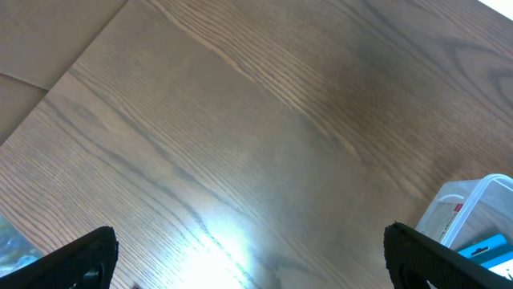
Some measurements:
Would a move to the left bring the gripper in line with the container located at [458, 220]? Nope.
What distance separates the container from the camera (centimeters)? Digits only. 31.0
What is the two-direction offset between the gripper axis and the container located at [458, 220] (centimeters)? right 24.1, down 14.6
